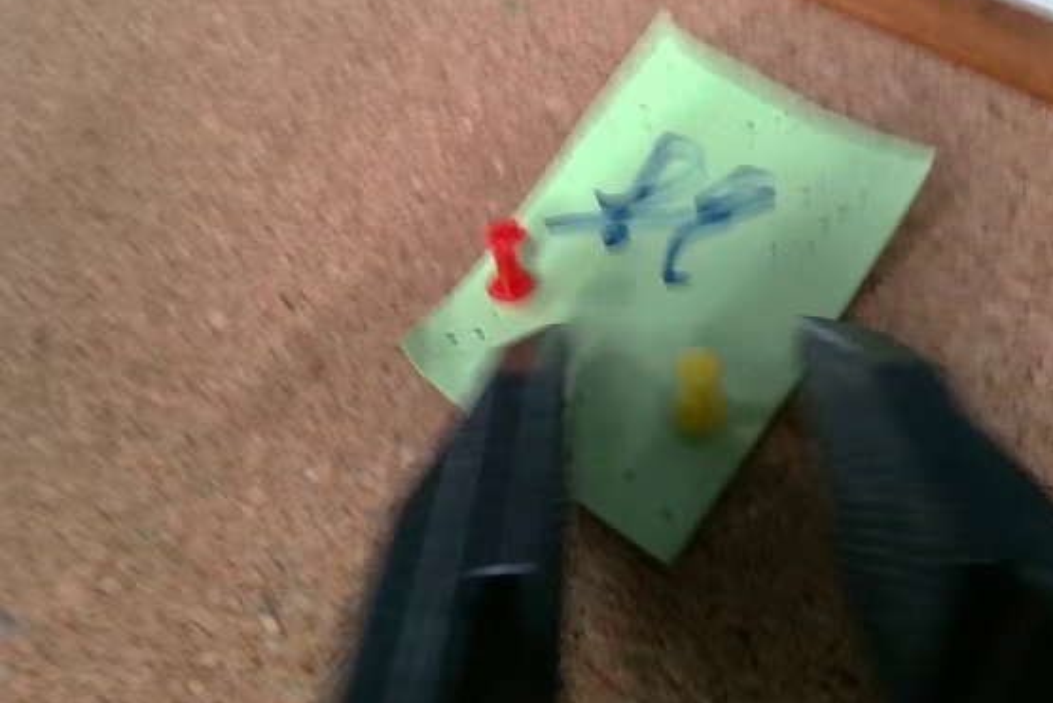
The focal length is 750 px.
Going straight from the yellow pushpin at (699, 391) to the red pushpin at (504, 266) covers 34 millimeters.
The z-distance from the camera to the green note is 115 millimeters.
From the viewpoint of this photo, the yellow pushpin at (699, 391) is 105 millimeters away.
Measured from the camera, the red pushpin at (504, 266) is 111 millimeters away.
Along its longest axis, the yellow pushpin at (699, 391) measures 13 millimeters.
